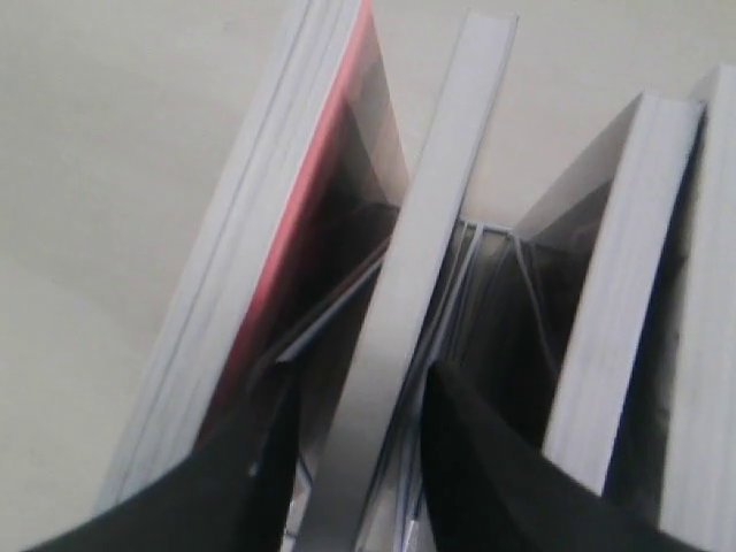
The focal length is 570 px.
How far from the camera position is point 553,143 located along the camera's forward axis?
0.32 m

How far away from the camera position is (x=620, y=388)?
0.10m

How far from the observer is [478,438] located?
0.09 meters

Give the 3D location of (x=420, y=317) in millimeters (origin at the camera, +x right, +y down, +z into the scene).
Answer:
(10, 13, 110)

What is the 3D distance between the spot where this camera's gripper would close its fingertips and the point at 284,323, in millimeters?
26

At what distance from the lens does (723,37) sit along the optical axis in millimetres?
320

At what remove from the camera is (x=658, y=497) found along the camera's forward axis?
0.311 feet

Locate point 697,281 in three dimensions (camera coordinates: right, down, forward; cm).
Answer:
(5.8, 0.5, 10.1)

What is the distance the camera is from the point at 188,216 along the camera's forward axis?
35.2cm

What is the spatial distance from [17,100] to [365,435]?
39.9 centimetres

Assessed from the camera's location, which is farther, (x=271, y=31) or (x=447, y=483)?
(x=271, y=31)

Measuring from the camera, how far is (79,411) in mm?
336

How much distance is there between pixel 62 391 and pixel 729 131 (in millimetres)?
357

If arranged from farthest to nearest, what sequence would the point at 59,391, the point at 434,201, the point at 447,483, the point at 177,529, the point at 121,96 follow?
the point at 121,96, the point at 59,391, the point at 434,201, the point at 447,483, the point at 177,529

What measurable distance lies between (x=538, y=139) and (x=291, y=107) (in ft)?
0.78

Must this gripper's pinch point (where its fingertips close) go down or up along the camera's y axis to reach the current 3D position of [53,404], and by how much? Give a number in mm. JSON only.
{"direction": "down", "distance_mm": 58}

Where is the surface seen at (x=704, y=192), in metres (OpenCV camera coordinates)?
(0.061, -0.011, 0.104)

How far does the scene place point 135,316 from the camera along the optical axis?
1.126 feet

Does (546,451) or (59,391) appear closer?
(546,451)

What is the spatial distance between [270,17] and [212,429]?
32.6 cm

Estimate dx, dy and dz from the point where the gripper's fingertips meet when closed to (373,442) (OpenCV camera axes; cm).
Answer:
(0.2, 0.3, -1.5)

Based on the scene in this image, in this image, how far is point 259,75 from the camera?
36.5 cm

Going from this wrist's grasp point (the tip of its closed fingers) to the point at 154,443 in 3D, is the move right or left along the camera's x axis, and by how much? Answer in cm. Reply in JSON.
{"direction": "left", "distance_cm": 3.8}

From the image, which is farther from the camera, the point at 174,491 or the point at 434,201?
the point at 434,201

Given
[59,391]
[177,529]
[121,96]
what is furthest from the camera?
[121,96]

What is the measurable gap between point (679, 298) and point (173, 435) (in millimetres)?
94

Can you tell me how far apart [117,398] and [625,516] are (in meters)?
0.32
